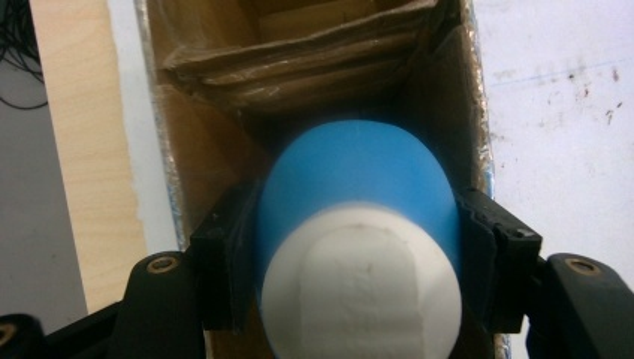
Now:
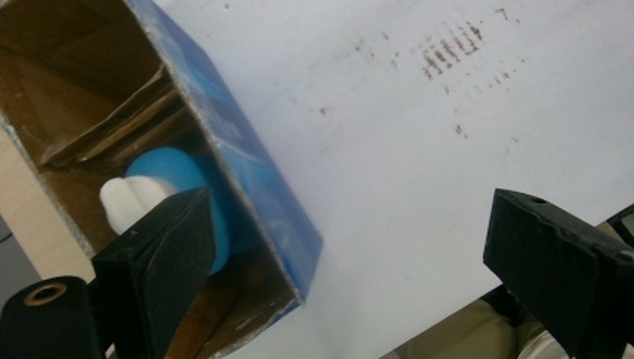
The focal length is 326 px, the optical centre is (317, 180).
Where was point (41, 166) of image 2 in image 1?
[161, 71]
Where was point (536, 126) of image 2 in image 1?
out of view
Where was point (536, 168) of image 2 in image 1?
out of view
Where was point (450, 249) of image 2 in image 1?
out of view
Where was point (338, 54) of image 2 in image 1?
[543, 74]
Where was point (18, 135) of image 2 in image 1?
[148, 6]
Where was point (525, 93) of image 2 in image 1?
out of view
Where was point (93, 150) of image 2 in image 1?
[233, 75]
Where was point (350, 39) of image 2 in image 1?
[567, 61]
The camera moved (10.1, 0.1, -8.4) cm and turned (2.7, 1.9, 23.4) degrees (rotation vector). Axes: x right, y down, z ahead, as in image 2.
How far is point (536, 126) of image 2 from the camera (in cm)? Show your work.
Match in image 1: out of view, so can't triangulate
Depth by eye ≈ 33.9 cm
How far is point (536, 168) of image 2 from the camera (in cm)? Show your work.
Match in image 1: out of view, so can't triangulate
Depth by eye ≈ 34.0 cm
